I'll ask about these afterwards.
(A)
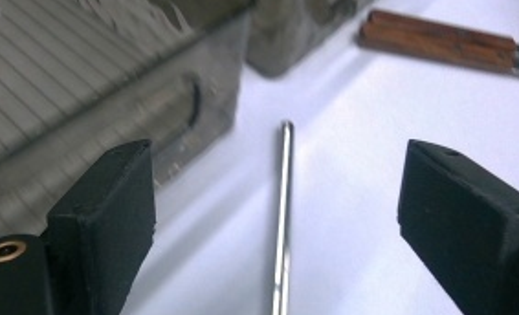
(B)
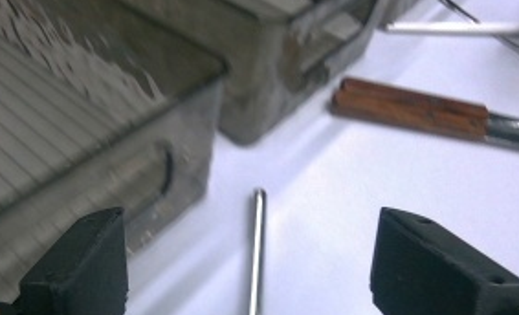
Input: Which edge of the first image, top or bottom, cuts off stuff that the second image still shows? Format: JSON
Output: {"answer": "top"}
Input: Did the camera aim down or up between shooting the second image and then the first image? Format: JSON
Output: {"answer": "down"}
